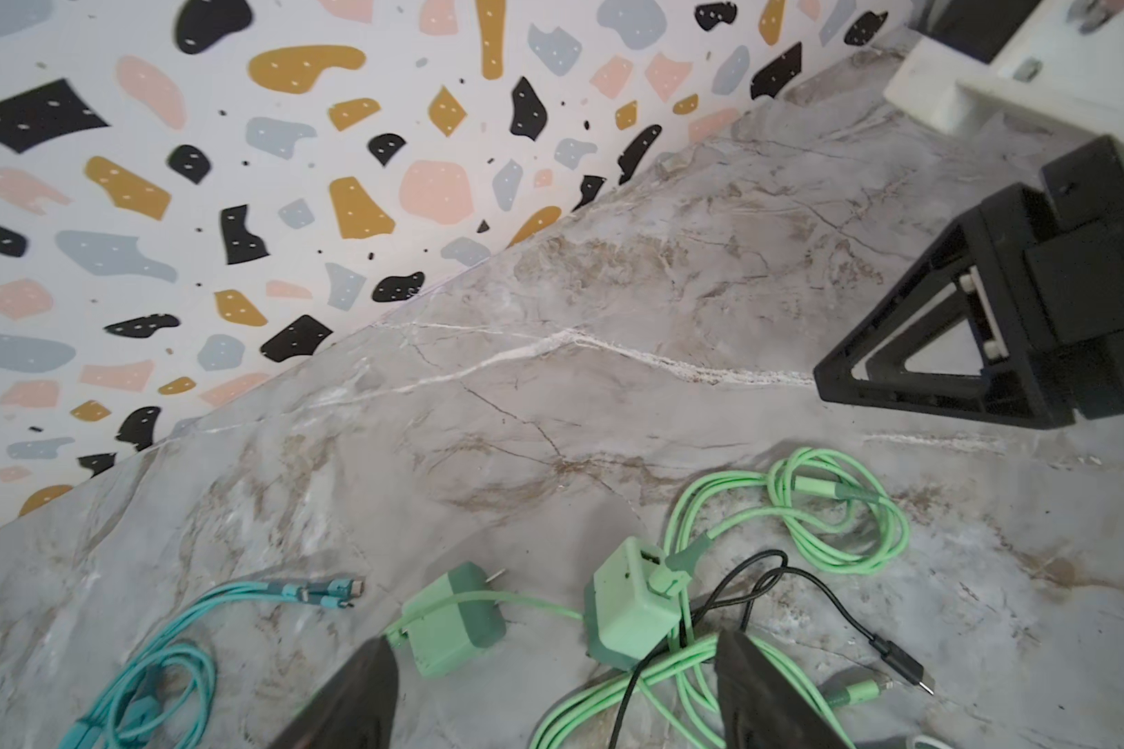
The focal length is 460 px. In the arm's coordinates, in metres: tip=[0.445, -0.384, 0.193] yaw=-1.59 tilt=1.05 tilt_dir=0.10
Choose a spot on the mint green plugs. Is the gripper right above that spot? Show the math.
Mint green plugs: at (632, 613)
Going straight down, the gripper lands at: (625, 687)
Gap right in the image ~ 0.008 m
Gap up in the image ~ 0.026 m
Image right, in the arm's axes = (cos(yaw), sin(yaw)) = (cos(-1.59), sin(-1.59)) = (-0.019, -1.000)
Image up, in the arm's axes = (-sin(yaw), cos(yaw)) = (1.000, -0.019)
Move = gap right * image right + gap up * image up = 0.008 * (-0.019, -1.000) + 0.026 * (1.000, -0.019) = (0.026, -0.008) m
Goal = tip + move = (0.445, -0.384) + (0.026, -0.008) = (0.471, -0.392) m
Distance to move = sqrt(0.026**2 + (-0.008)**2) = 0.027 m
Lined up (within 0.02 m)? 0.027 >= 0.02, so no
